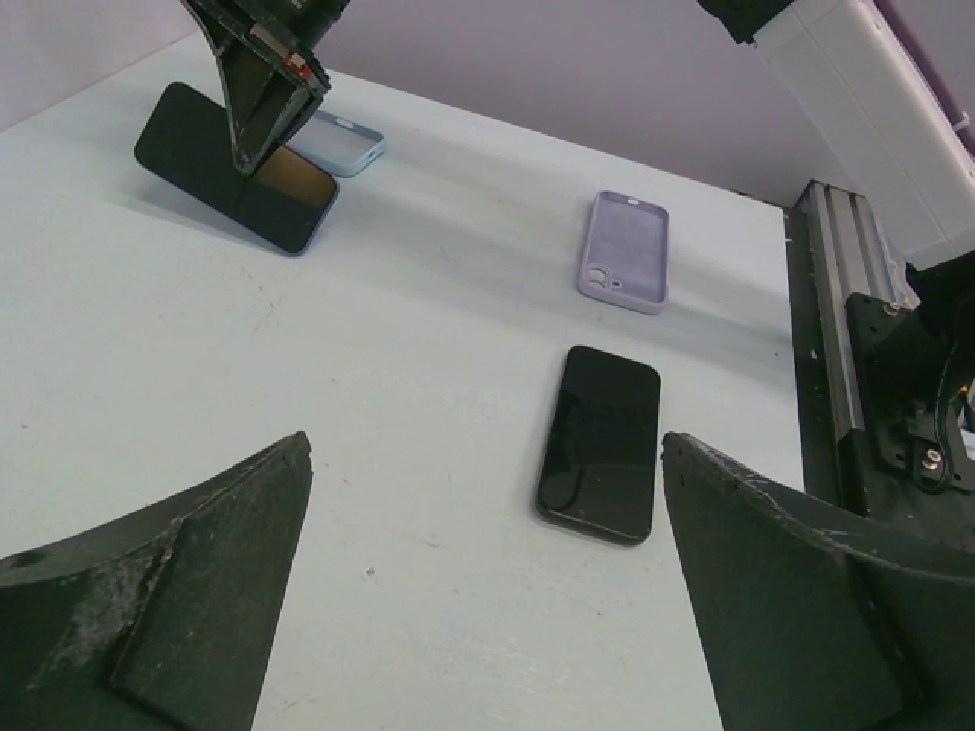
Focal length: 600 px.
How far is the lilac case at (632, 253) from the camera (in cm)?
54.1
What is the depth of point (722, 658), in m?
0.109
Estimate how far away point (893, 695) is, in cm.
6.4
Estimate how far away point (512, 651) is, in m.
0.304
